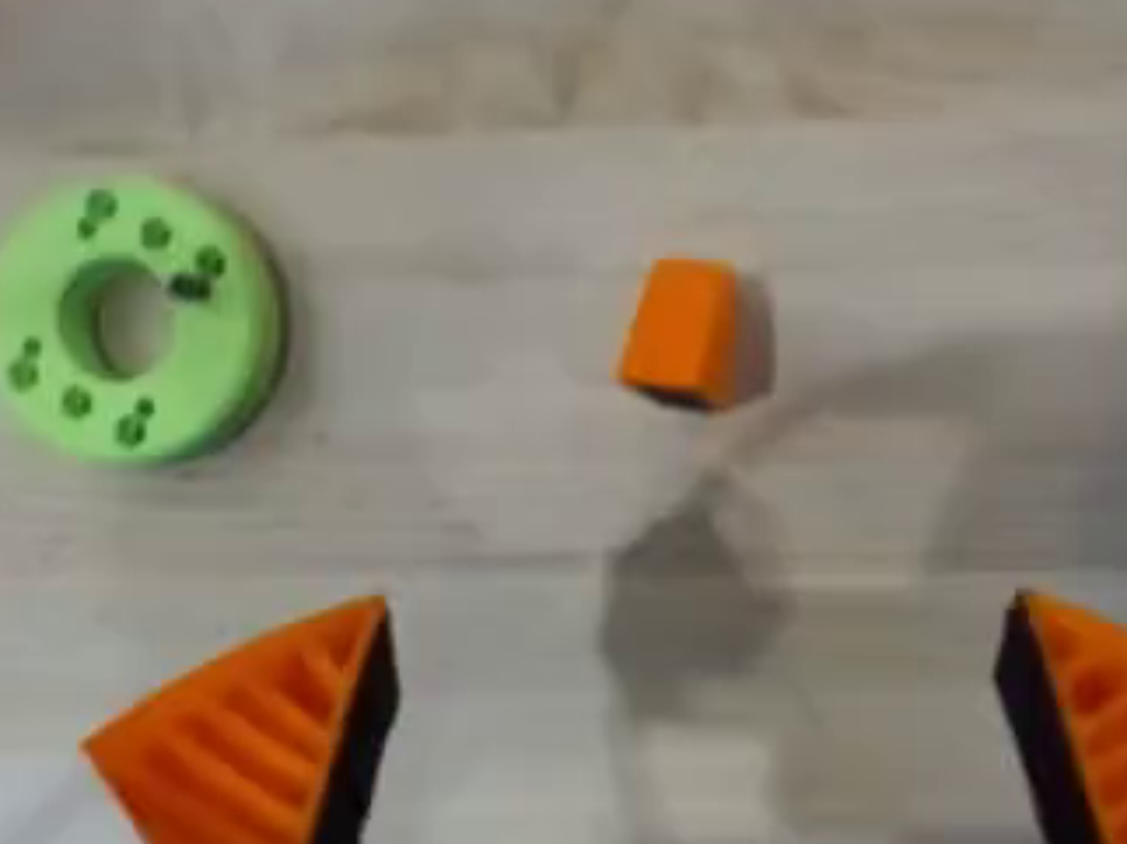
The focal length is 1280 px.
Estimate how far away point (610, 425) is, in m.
0.393
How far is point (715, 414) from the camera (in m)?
0.387
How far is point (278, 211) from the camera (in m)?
0.399
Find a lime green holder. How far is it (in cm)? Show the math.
Pixel: (99, 232)
Edges: (133, 180), (133, 464)
Apparent size = 464 - 180 = 284 px
Actual size ≈ 8.5 cm
Depth = focal length × actual size / apparent size = 1280 × 8.5 / 284 = 38.3 cm
